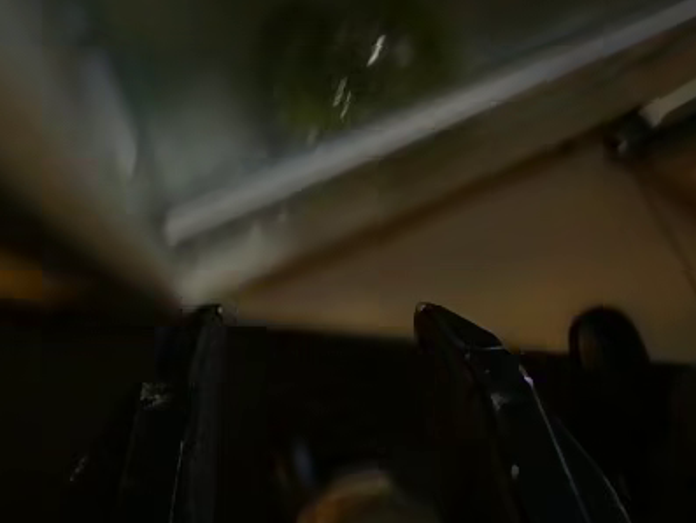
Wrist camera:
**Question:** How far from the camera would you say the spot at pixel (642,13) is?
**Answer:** 42.8 cm.

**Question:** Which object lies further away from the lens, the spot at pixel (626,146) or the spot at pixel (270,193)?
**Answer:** The spot at pixel (626,146).

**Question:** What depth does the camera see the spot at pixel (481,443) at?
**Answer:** 8.3 cm.

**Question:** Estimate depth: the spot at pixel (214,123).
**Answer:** 41.4 cm.

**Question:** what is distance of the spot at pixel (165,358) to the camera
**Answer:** 9.1 cm.

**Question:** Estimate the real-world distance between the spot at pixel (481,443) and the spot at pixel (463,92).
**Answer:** 32.3 cm.

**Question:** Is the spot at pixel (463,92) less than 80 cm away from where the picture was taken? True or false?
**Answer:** True.

